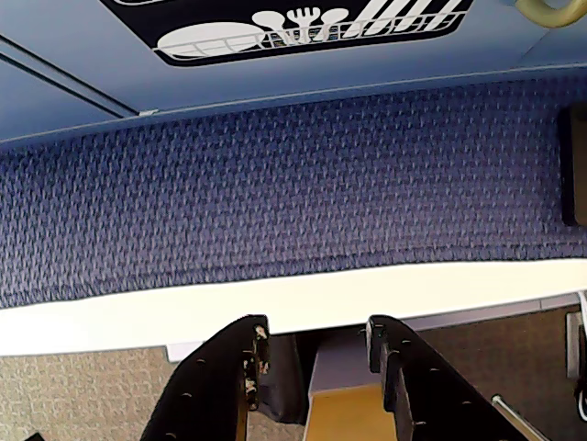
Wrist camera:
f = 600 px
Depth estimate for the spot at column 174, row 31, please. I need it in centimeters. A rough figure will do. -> It's about 21 cm away.
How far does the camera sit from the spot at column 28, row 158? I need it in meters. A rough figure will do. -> Somewhere near 0.32 m.
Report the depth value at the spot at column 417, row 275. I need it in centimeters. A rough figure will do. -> Looks like 34 cm.
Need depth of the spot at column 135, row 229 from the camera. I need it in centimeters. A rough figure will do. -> It's about 32 cm away.
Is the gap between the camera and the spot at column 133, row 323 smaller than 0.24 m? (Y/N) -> N
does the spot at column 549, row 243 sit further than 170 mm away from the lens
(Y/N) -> Y
